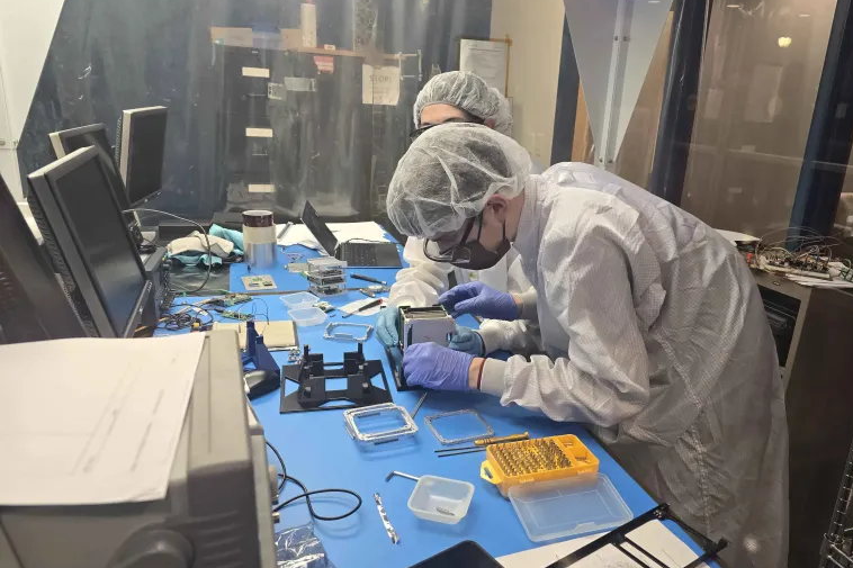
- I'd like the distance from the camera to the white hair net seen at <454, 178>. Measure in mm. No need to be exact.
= 1281
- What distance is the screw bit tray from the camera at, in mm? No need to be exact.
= 1130
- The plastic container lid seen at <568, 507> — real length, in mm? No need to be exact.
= 167
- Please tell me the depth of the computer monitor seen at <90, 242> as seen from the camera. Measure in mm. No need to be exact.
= 1138
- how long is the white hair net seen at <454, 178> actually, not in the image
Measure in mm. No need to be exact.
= 264
